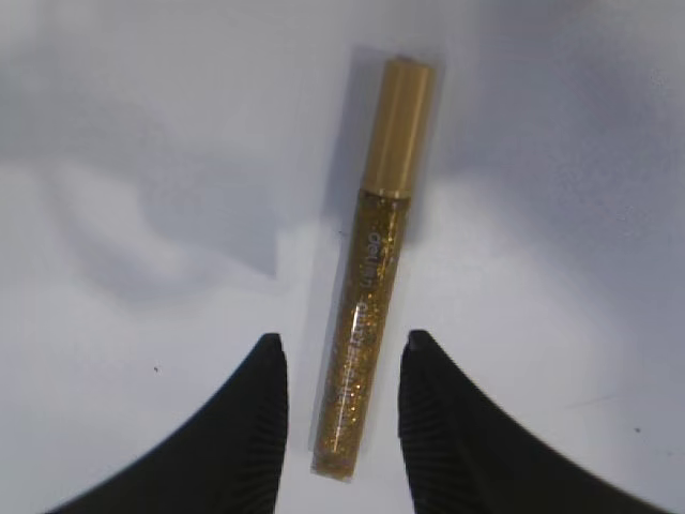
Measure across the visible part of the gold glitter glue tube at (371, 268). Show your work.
True size ~ 1.4 cm
Opposite edges: (347, 263), (395, 273)
Size in pixels = sqrt((395 - 347)**2 + (273 - 263)**2) = 49 px
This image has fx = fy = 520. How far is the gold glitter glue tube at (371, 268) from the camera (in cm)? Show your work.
Distance = focal length * true size / size in pixels = 520 * 1.4 / 49 = 14.9 cm
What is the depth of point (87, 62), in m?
0.138
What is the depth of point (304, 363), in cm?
16.7
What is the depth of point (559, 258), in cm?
14.9
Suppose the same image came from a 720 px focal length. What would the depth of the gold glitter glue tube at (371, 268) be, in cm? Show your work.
Distance = focal length * true size / size in pixels = 720 * 1.4 / 49 = 20.6 cm
